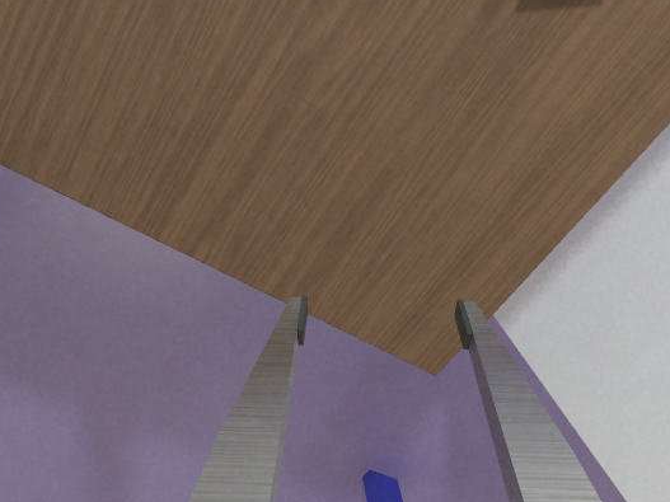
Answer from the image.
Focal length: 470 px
> What's the range from the camera to the spot at (x=102, y=156)? In inches, please. No need to be exact.
15
> From this vantage point, how far off is the spot at (x=249, y=224)? In inches, please. No need to be exact.
16
> By what amount is the spot at (x=643, y=360) deeper than the spot at (x=537, y=60)? In inches, please. No need to be exact.
11
> For this image, is the camera closer to the spot at (x=422, y=26) or not, when compared with the spot at (x=313, y=313)?
yes
> Depth of the spot at (x=87, y=122) from the viewer? In inches, please. No need to be exact.
14
